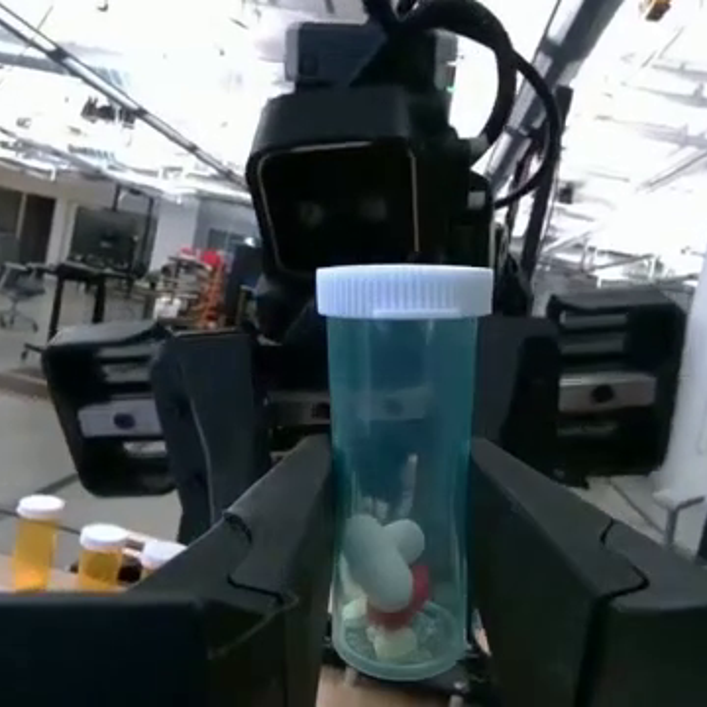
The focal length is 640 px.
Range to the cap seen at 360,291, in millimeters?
That's 91 mm.
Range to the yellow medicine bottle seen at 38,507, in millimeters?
That's 402 mm.
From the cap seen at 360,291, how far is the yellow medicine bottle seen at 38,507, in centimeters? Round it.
approx 38 cm
